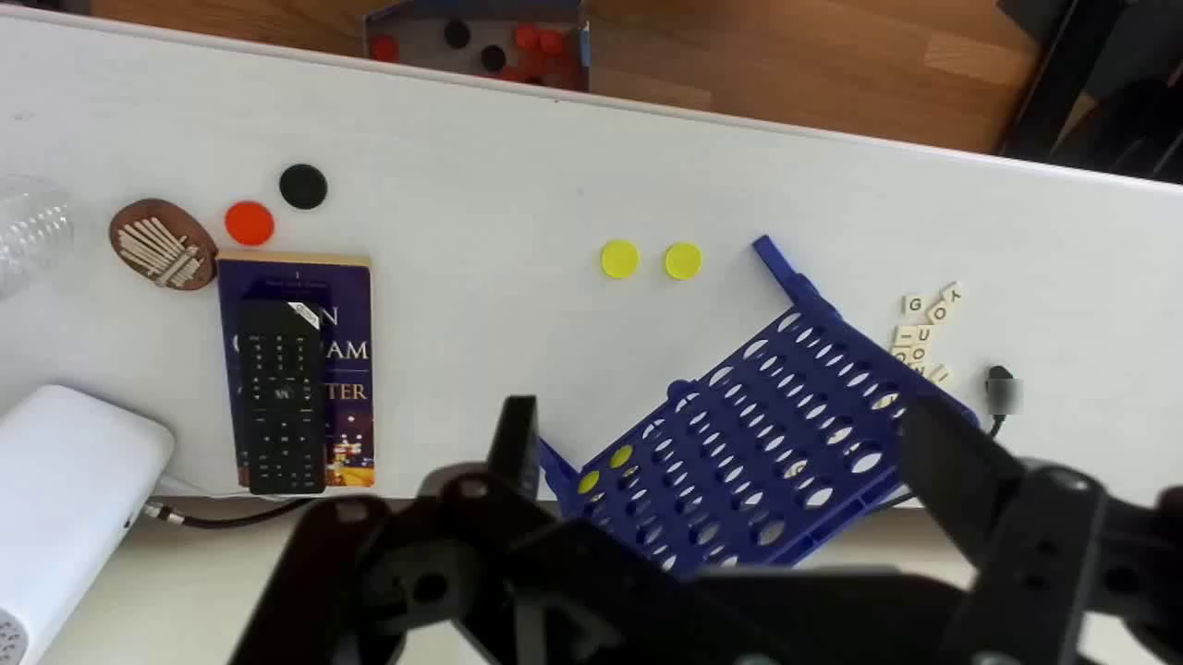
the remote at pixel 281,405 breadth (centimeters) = 6.3
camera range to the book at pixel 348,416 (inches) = 22.4
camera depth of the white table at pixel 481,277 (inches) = 21.7
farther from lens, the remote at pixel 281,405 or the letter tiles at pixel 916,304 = letter tiles
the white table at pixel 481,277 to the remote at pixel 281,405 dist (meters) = 0.187
